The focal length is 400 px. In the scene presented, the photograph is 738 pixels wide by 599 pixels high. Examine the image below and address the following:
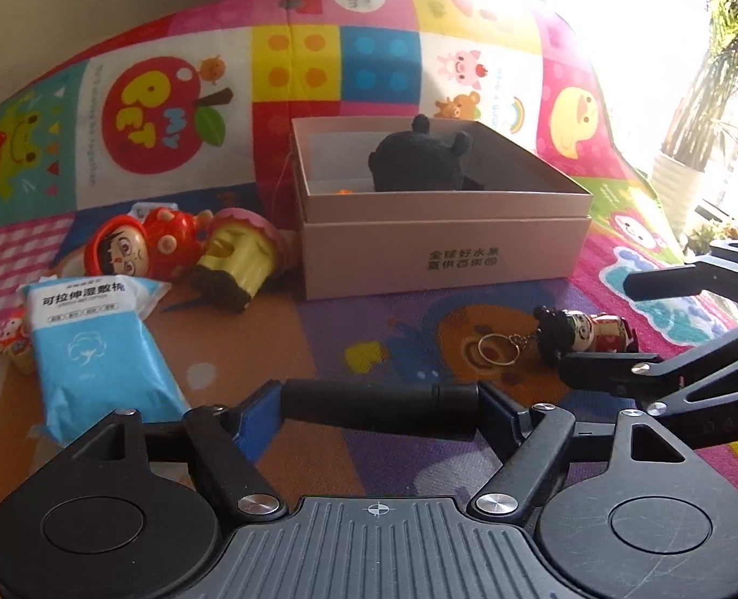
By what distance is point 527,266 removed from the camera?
265 mm

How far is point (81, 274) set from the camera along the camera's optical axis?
0.834 ft

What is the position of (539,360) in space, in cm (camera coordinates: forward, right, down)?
(21.4, 9.7, 3.5)

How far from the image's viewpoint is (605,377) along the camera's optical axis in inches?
5.88

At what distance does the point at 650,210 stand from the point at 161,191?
689mm

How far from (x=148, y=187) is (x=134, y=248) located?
18.4 centimetres

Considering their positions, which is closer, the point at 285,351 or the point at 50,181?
the point at 285,351

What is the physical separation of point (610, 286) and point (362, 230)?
0.201 meters

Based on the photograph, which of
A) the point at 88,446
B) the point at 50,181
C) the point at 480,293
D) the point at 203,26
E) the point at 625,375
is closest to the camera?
the point at 88,446

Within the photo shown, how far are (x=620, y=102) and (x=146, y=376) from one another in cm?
78.7

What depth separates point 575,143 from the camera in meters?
0.552

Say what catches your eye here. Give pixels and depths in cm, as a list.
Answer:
- yellow cup-shaped toy (234, 260): 21.2 cm
- colourful play mat (376, 320): 23.4 cm
- black cylinder (365, 411): 13.2 cm
- red-hooded doll (126, 249): 21.5 cm

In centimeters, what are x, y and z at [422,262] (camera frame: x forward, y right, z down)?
(24.3, 3.2, -2.2)

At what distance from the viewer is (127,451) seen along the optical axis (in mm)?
72

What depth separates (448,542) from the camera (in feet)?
0.173

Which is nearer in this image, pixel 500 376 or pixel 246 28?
pixel 500 376

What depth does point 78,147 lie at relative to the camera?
12.61 inches

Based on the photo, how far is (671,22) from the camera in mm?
1160
